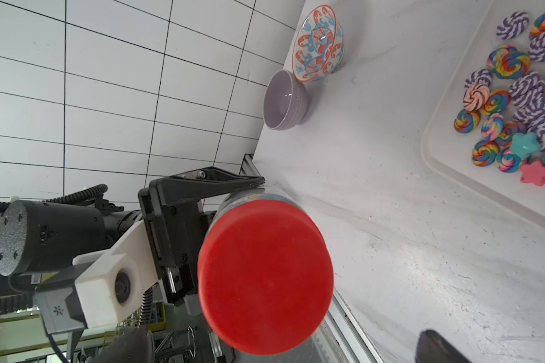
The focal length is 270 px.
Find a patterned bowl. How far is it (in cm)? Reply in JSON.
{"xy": [317, 53], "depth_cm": 54.1}
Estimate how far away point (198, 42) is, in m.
0.605
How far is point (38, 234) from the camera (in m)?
0.218
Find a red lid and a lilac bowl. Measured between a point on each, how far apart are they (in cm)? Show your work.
Red lid: pixel (265, 264), depth: about 12.3 cm
Lilac bowl: pixel (281, 85), depth: about 58.3 cm
Difference across the image: about 23.6 cm
Depth difference = 58.3 - 12.3 = 46.0 cm
Distance = sqrt(difference across the image^2 + depth difference^2) = sqrt(23.6^2 + 46.0^2) = 51.7 cm
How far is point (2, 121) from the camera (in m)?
0.524
